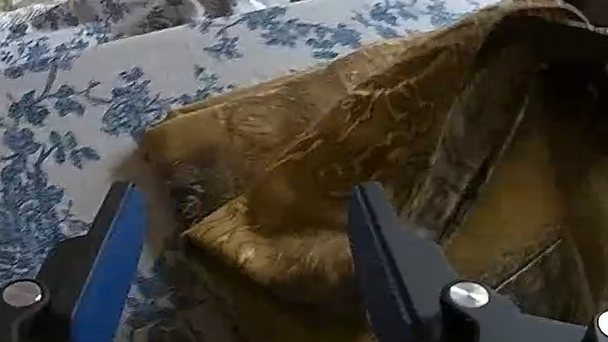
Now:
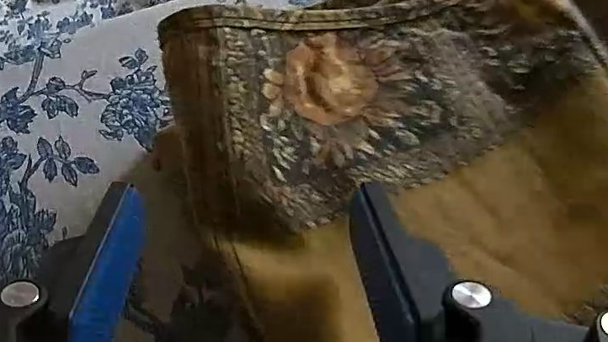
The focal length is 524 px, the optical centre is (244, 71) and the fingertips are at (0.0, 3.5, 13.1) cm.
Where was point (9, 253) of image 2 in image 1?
[24, 217]
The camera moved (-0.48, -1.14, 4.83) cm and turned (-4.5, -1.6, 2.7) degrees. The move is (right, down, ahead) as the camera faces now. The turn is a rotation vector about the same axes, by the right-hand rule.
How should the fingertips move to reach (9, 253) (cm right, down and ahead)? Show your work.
In image 1: (24, 217)
Lens distortion: large, but it has little effect on this depth
Without the rotation = (24, 217) rotated by (4.5, 1.6, -2.7) degrees = (51, 182)
Parallax in y = 182 - 253 = -71 px
Pixels from centre = 182 - 71 = 111 px
Depth = (focal length * move down - pixels from centre * move ahead) / parallax = (524 * (-1.14) - 111 * 4.83) / (-71) = (-597.36 - 536.13) / (-71) = -1133.49 / (-71) = 16.0 cm
Right of the camera: about -8.2 cm
Down from the camera: about 6.2 cm
Offset = (right, down, depth) - fingertips = (-8.2, 6.2, 16.0) - (0.0, 3.5, 13.1) = (-8.2, 2.7, 2.9) cm
Between the fingers? no
